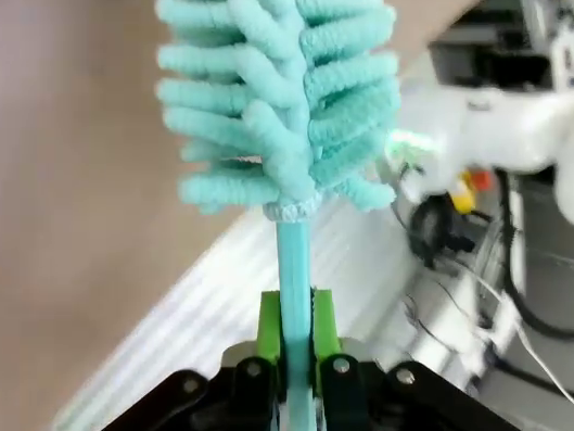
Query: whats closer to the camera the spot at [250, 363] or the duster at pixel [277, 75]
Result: the duster at pixel [277, 75]
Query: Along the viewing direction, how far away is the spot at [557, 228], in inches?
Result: about 104.8 in
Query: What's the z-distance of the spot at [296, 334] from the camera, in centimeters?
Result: about 12.3 cm
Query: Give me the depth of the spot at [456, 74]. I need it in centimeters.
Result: about 203.6 cm
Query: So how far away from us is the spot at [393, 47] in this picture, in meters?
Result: about 0.386 m
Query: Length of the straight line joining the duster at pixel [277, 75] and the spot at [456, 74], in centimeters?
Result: about 231.7 cm
